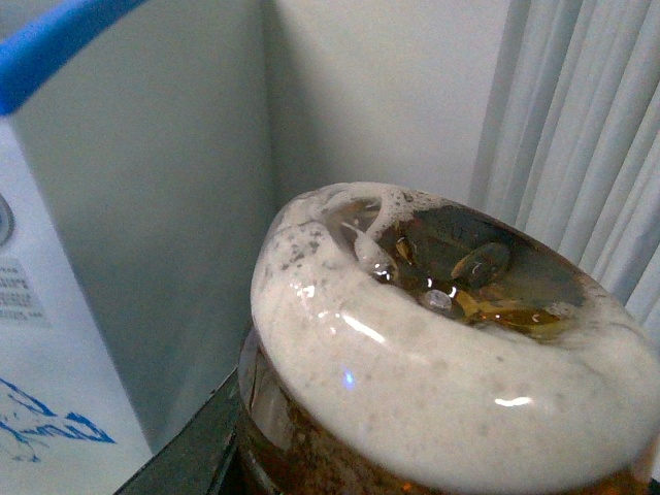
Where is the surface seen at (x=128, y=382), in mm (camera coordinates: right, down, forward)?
(-177, 114, 358)

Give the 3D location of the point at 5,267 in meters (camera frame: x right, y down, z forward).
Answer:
(-0.228, 0.011, 0.285)

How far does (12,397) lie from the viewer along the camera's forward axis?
37.1 centimetres

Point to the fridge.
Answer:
(134, 238)

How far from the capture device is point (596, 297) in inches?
2.91

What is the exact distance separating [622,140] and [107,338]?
48.1 centimetres

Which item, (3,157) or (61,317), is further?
(61,317)

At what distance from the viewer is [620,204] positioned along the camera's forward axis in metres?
0.380

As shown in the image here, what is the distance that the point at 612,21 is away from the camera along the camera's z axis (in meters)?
0.387

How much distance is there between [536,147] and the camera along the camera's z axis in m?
0.565

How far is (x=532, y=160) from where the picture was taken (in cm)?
58.1

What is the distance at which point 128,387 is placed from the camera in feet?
1.176

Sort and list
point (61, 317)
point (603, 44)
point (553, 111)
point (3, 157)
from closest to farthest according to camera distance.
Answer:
point (3, 157), point (61, 317), point (603, 44), point (553, 111)

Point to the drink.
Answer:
[454,362]

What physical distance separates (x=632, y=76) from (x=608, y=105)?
0.113ft

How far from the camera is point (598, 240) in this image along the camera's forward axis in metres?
0.410

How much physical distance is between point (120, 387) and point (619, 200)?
0.481 m

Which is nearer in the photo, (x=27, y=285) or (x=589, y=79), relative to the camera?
(x=27, y=285)

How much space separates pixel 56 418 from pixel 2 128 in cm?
28.6
